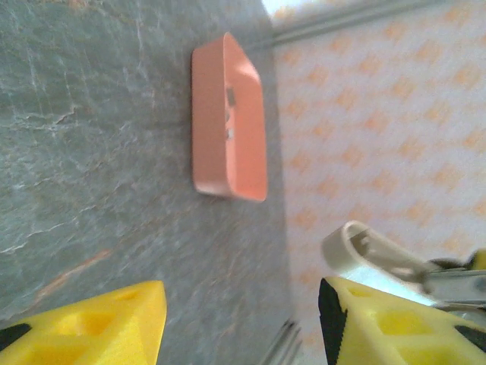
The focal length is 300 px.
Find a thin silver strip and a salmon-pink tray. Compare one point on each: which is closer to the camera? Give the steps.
Thin silver strip: at (278, 347), depth ≈ 53.6 cm
Salmon-pink tray: at (247, 152), depth ≈ 42.2 cm
Compare the depths: 42.2 < 53.6
Answer: salmon-pink tray
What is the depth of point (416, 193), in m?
0.638
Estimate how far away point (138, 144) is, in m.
0.242
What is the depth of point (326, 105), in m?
0.735
